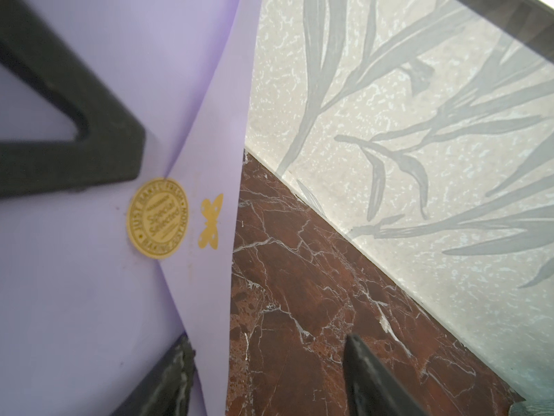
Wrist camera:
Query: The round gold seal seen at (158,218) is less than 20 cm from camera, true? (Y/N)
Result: Y.
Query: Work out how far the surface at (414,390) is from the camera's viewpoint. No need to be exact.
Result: 34 cm.
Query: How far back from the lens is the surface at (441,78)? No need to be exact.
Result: 35 cm.
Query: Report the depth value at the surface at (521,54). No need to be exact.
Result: 31 cm.
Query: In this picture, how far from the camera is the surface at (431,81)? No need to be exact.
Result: 36 cm.
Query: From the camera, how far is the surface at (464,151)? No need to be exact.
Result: 37 cm.
